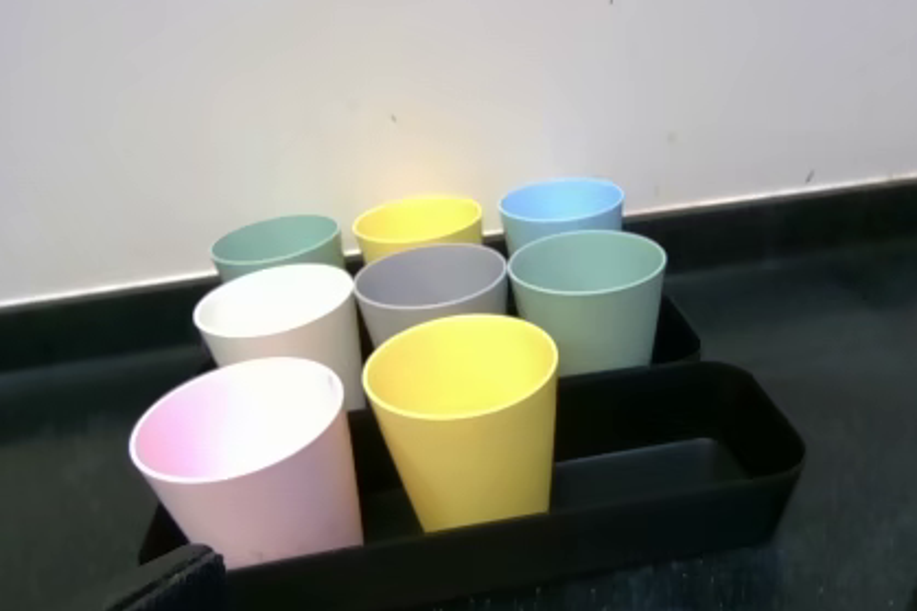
Ignore everything else; how wide is the yellow cup at (467, 417), in cm? A rough figure will do.
7 cm

Find the distance between the yellow cup at (467, 417) and the camera. I need it in cm. A rough figure will do.
25 cm

